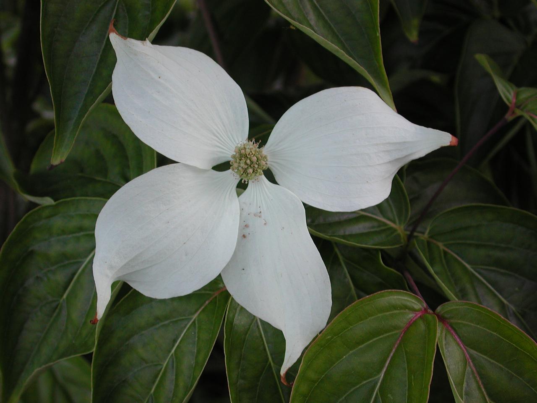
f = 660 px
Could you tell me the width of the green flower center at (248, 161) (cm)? Approximately 0.9 cm.
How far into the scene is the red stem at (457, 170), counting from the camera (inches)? Maybe 6.8 in.
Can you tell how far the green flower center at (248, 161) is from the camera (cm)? The green flower center at (248, 161) sits about 16.2 cm away.
